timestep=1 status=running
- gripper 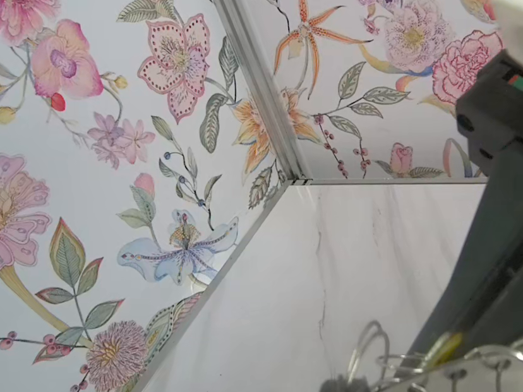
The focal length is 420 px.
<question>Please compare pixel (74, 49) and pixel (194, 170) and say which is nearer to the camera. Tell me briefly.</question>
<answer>Pixel (74, 49) is in front.</answer>
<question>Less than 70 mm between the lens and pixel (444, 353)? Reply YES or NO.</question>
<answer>NO</answer>
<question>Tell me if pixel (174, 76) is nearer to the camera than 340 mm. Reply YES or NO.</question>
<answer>NO</answer>
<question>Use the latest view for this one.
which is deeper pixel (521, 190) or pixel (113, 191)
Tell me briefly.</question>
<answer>The farther one is pixel (113, 191).</answer>
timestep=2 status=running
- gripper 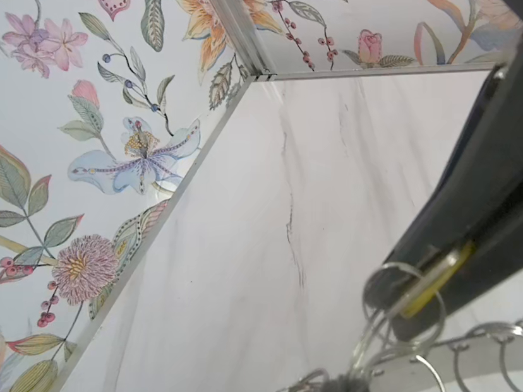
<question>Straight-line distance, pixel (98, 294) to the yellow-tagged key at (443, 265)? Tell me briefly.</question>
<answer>Roughly 673 mm in a straight line.</answer>
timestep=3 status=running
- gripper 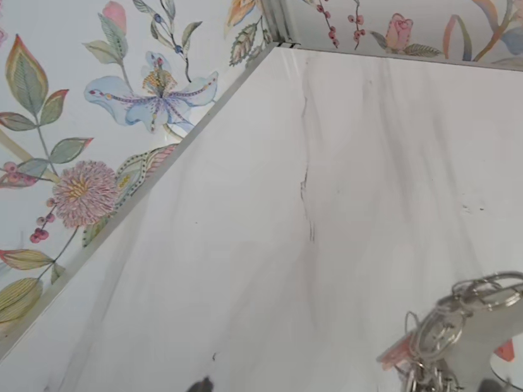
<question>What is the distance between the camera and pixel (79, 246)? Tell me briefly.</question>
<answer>Approximately 652 mm.</answer>
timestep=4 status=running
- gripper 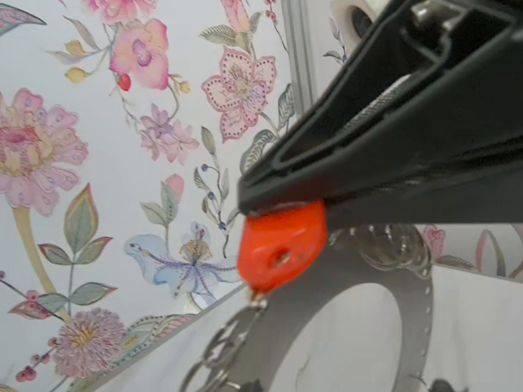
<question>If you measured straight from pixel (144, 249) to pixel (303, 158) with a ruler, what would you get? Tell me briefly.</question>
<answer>Straight line: 624 mm.</answer>
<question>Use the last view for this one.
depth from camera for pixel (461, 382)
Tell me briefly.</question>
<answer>Estimated at 450 mm.</answer>
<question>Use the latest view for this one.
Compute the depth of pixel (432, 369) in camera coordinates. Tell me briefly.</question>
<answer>It's 479 mm away.</answer>
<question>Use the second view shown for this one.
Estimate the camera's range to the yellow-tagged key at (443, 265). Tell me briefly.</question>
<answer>The yellow-tagged key at (443, 265) sits about 83 mm away.</answer>
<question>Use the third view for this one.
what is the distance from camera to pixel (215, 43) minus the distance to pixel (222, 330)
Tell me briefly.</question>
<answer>It's 305 mm deeper.</answer>
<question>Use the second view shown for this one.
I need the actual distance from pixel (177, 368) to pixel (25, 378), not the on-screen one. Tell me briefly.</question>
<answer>~218 mm</answer>
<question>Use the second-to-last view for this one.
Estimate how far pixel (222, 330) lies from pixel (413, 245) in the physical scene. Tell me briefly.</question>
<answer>Looks like 221 mm.</answer>
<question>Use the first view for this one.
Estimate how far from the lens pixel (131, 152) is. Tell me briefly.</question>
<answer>Roughly 694 mm from the viewpoint.</answer>
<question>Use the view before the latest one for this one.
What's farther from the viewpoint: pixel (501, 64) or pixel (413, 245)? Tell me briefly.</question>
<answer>Pixel (501, 64) is more distant.</answer>
